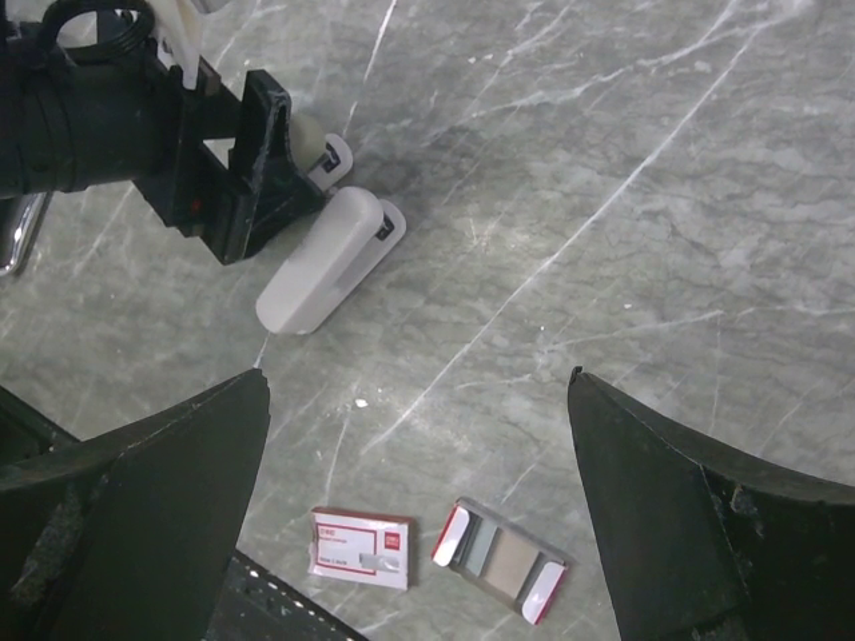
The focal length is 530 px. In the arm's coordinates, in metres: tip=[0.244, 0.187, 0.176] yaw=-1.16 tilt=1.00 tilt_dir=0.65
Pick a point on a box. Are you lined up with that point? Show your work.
Box: pixel (357, 546)
Where the gripper would land, going straight down: (531, 372)
Gap right in the picture ≈ -0.105 m
Gap up in the picture ≈ -0.108 m
Picture right, in the arm's axes = (cos(yaw), sin(yaw)) = (cos(-1.16), sin(-1.16)) = (0.399, -0.917)
Picture up, in the arm's axes = (-sin(yaw), cos(yaw)) = (0.917, 0.399)
Move = gap right × picture right + gap up × picture up = -0.105 × (0.399, -0.917) + (-0.108) × (0.917, 0.399) = (-0.141, 0.053) m
New position = tip + move = (0.244, 0.187) + (-0.141, 0.053) = (0.103, 0.240) m
Distance to move = √((-0.141)² + 0.053²) = 0.151 m
Lined up (within 0.02 m)? 0.151 ≥ 0.02, so no
